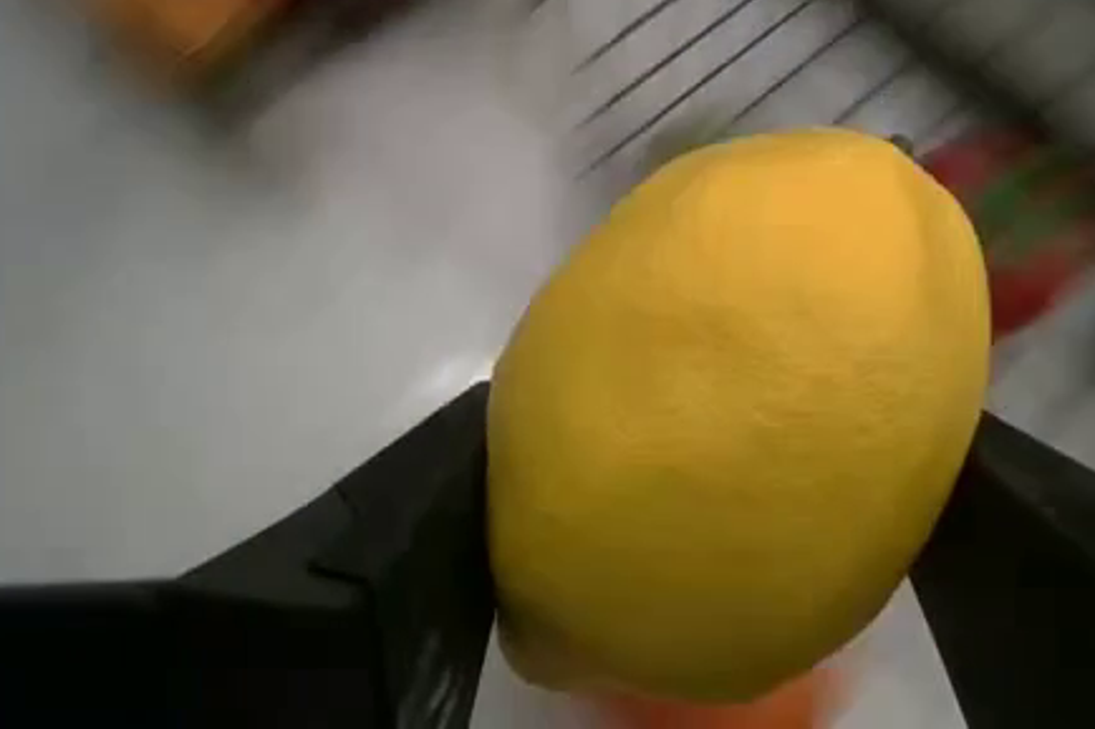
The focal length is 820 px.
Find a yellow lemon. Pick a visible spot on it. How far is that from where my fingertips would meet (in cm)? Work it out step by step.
Where the fingertips would meet: pixel (698, 418), depth ≈ 10.9 cm
Yellow lemon: pixel (737, 414), depth ≈ 7.7 cm
Forward = object depth − fingertip depth = 7.7 − 10.9 = -3.2 cm
Right of the fingertips ≈ 0.1 cm
Down from the fingertips ≈ -0.6 cm
Straight-line distance = √(forward² + right² + down²) = √((-3.2)² + 0.1² + (-0.6)²) = 3.3 cm
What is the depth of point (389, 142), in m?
0.319
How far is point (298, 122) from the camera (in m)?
0.317
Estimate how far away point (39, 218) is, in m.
0.288
